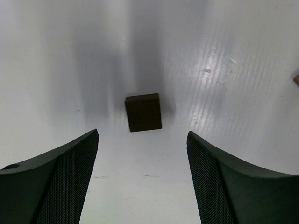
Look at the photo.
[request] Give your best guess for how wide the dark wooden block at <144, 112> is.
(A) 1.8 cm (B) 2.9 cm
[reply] (B)
